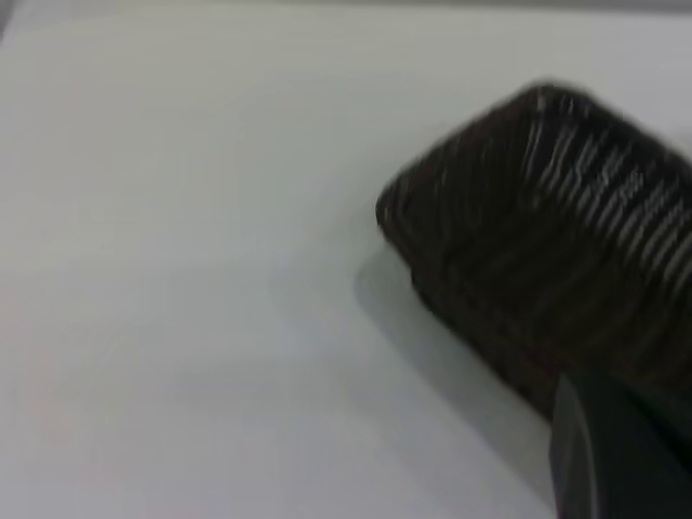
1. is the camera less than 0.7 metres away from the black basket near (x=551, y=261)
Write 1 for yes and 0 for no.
1
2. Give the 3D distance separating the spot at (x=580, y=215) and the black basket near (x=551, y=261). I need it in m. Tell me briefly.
0.047 metres or so.
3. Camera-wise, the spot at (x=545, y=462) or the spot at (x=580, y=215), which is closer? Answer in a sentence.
The nearer one is the spot at (x=545, y=462).
